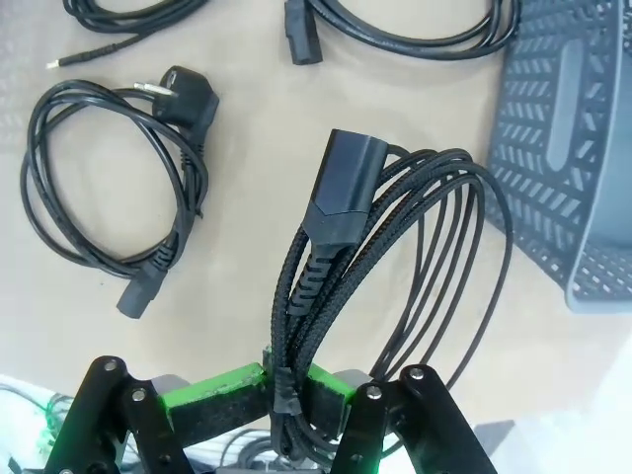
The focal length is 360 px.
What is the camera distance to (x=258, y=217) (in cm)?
25.7

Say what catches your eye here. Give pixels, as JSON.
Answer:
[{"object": "braided cable", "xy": [341, 197]}]

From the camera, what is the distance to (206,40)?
0.205 m

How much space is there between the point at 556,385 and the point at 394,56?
441mm

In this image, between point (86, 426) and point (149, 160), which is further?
point (149, 160)

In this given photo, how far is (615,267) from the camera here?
231 mm

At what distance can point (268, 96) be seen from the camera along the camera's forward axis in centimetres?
22.5

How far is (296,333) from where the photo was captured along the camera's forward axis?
113mm

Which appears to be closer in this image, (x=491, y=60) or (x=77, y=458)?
(x=77, y=458)

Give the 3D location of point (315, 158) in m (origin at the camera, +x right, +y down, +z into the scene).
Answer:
(-0.001, -0.061, 0.244)

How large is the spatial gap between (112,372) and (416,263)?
0.761 feet

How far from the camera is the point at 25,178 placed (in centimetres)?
21.6

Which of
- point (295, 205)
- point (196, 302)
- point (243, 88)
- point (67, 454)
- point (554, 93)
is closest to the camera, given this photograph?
point (67, 454)

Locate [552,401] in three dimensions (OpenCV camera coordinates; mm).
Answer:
(328, 216, 393)

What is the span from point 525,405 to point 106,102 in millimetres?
541

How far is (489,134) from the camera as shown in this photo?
0.248 meters

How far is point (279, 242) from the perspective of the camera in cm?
26.7

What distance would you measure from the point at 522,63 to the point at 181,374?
0.388 m
